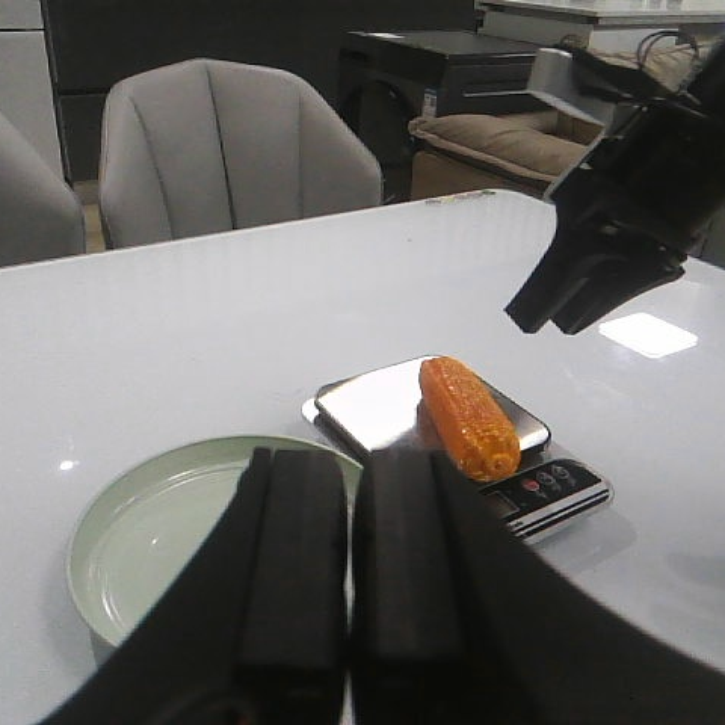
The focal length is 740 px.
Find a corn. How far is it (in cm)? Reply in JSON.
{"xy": [478, 434], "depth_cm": 46.8}
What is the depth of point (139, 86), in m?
1.21
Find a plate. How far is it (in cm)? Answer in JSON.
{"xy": [148, 521], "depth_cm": 47.7}
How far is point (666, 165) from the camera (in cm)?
37.2
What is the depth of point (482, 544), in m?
0.09
